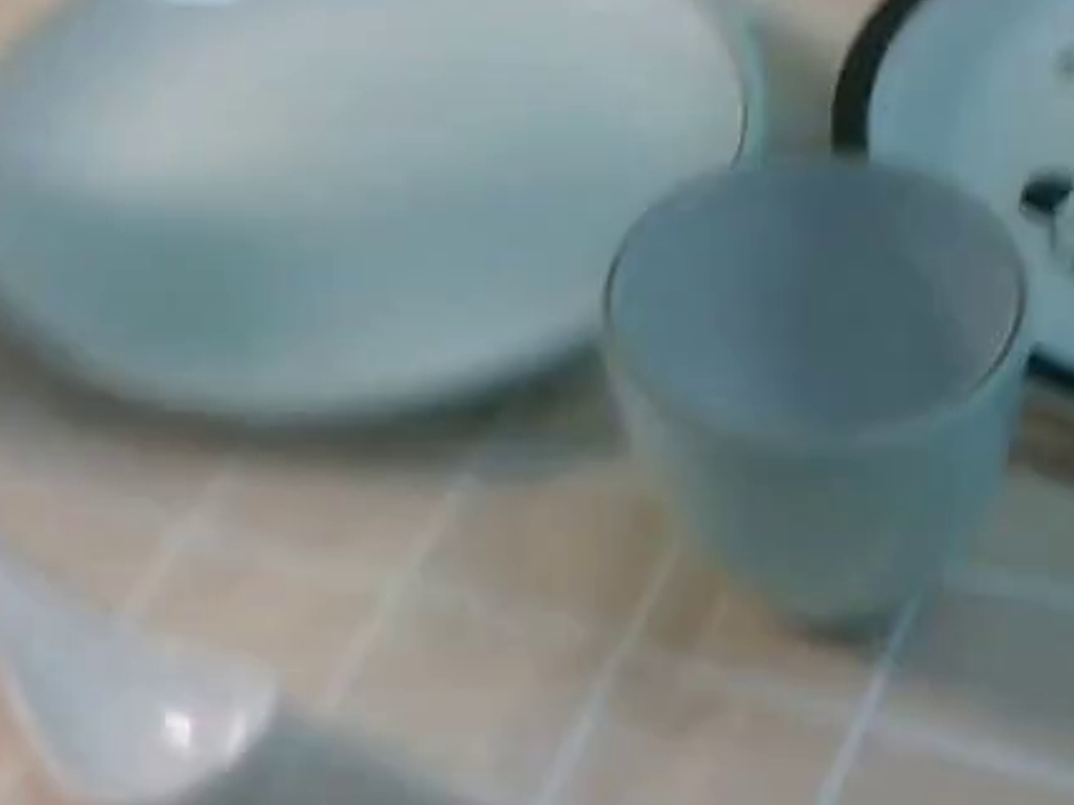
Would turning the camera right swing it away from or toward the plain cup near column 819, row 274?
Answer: toward
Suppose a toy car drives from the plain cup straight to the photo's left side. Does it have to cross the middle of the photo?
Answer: yes
